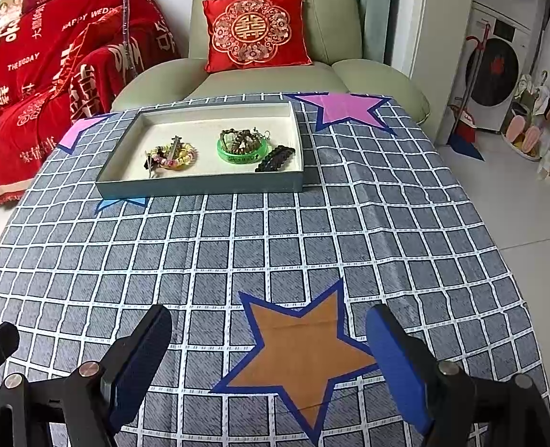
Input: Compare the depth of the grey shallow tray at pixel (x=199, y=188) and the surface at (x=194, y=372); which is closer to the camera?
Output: That's the surface at (x=194, y=372).
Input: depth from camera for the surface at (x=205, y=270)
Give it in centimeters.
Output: 30.3 cm.
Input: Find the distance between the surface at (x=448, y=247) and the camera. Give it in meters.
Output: 0.327 m or so.
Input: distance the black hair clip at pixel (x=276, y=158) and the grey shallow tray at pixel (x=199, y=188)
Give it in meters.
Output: 0.121 m
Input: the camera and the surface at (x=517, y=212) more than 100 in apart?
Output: No
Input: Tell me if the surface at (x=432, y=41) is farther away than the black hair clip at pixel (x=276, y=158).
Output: Yes
